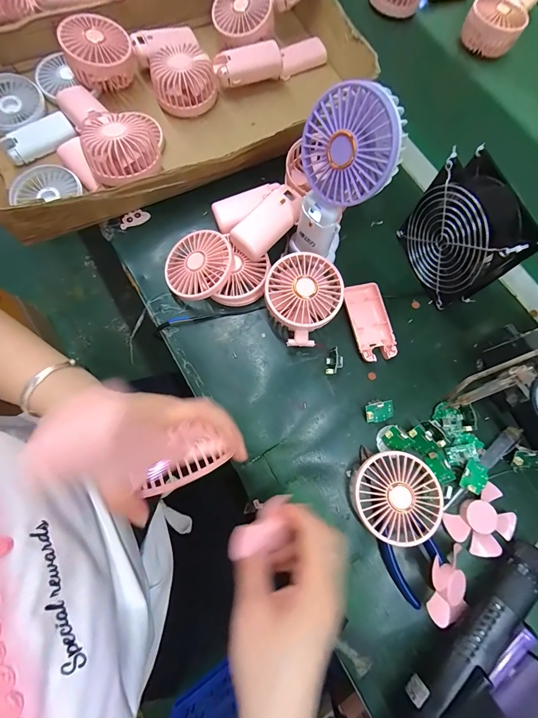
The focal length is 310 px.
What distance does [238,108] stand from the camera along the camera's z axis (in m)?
0.464

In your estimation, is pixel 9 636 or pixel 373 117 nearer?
pixel 9 636

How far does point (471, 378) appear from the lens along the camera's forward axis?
0.244 meters

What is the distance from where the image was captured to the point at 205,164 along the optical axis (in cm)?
38.3

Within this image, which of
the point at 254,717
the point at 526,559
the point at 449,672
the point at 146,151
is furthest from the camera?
the point at 146,151

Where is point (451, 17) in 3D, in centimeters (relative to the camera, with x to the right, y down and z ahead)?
(31.9, -59.5, 54.5)

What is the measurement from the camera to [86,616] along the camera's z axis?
0.690 ft

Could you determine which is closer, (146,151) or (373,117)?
(373,117)

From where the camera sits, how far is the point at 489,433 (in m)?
0.353

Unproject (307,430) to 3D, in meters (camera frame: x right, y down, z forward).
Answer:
(0.043, 0.080, 0.351)

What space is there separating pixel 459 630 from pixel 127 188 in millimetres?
578

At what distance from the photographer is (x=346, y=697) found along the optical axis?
19.67 inches

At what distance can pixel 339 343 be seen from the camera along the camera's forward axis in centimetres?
37.9

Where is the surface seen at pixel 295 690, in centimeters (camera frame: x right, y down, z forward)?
(1.7, 21.4, 20.2)

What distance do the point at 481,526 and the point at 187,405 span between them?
321 mm

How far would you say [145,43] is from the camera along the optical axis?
44.4cm

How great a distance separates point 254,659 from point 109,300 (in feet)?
3.827

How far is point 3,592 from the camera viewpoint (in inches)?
7.23

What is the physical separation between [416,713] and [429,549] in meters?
0.128

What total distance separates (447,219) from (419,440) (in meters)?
0.240

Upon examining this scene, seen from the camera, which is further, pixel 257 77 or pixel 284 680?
pixel 257 77

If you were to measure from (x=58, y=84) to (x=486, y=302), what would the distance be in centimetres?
64.5

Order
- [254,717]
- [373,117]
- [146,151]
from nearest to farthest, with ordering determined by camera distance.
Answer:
[254,717] < [373,117] < [146,151]
